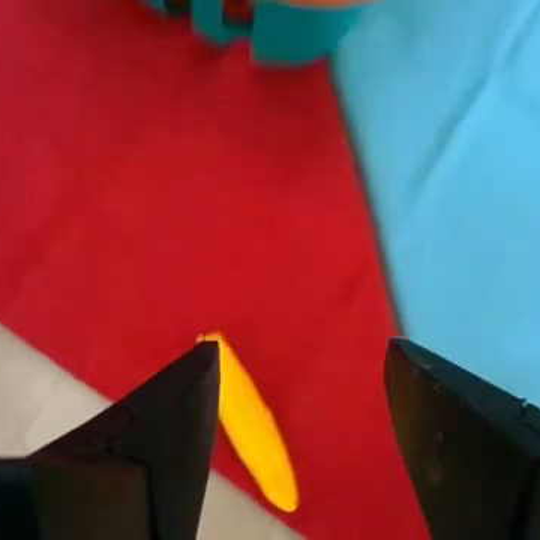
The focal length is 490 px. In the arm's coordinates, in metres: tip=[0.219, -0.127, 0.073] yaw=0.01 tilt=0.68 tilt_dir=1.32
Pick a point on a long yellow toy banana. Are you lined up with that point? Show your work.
Long yellow toy banana: pixel (246, 417)
Going straight down, the gripper lands at: (232, 386)
Error right in the image ~ 0.004 m
Error up in the image ~ -0.011 m
Image right, in the arm's axes = (cos(yaw), sin(yaw)) = (cos(0.01), sin(0.01)) = (1.000, 0.010)
Image up, in the arm's axes = (-sin(yaw), cos(yaw)) = (-0.010, 1.000)
Move = error right * image right + error up * image up = 0.004 * (1.000, 0.010) + (-0.011) * (-0.010, 1.000) = (0.004, -0.011) m
Goal = tip + move = (0.219, -0.127) + (0.004, -0.011) = (0.223, -0.138) m
Length of the move = sqrt(0.004**2 + (-0.011)**2) = 0.012 m
Lined up (within 0.02 m)? 0.012 < 0.02, so yes
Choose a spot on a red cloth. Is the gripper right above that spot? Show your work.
Red cloth: pixel (102, 171)
Going straight down, the gripper lands at: (232, 386)
Error right in the image ~ -0.054 m
Error up in the image ~ 0.086 m
Image right, in the arm's axes = (cos(yaw), sin(yaw)) = (cos(0.01), sin(0.01)) = (1.000, 0.010)
Image up, in the arm's axes = (-sin(yaw), cos(yaw)) = (-0.010, 1.000)
Move = error right * image right + error up * image up = -0.054 * (1.000, 0.010) + 0.086 * (-0.010, 1.000) = (-0.055, 0.085) m
Goal = tip + move = (0.219, -0.127) + (-0.055, 0.085) = (0.164, -0.042) m
Length of the move = sqrt((-0.055)**2 + 0.085**2) = 0.101 m
Lined up (within 0.02 m)? 0.101 >= 0.02, so no
